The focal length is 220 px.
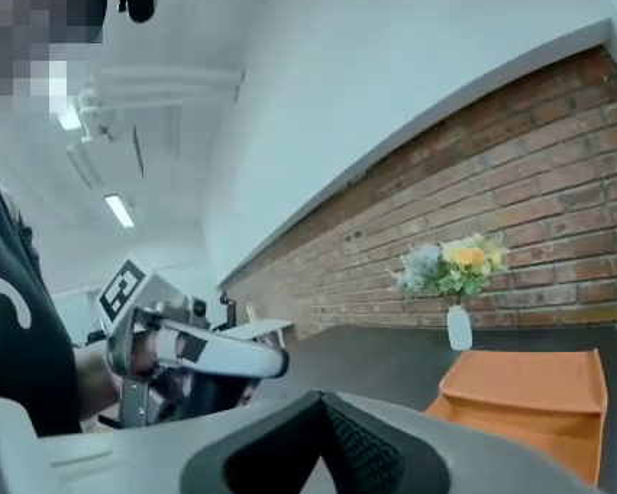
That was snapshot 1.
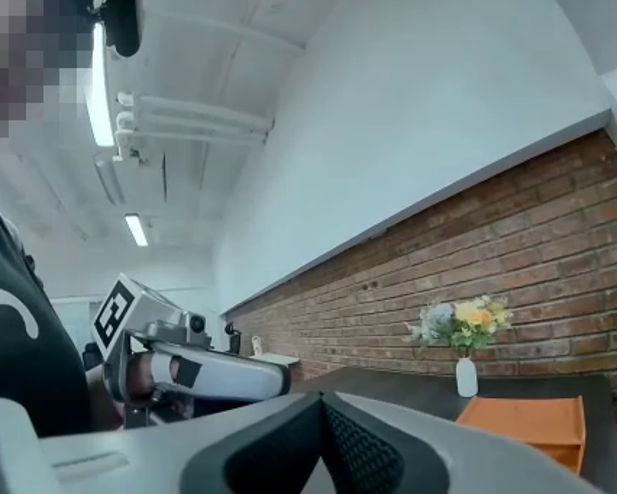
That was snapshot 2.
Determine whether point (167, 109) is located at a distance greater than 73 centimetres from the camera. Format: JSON {"estimate": true}
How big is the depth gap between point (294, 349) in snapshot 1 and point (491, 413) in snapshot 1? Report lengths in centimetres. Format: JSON {"estimate_cm": 73}
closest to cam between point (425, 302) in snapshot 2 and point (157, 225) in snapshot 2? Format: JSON {"estimate": "point (425, 302) in snapshot 2"}
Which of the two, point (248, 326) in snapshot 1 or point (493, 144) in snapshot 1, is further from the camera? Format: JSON {"estimate": "point (248, 326) in snapshot 1"}
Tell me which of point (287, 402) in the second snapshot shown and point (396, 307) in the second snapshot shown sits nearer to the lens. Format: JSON {"estimate": "point (287, 402) in the second snapshot shown"}
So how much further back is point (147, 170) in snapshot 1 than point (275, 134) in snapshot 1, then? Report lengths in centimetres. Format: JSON {"estimate_cm": 145}
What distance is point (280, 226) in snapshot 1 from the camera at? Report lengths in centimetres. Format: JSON {"estimate_cm": 138}
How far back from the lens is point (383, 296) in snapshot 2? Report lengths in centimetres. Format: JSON {"estimate_cm": 98}
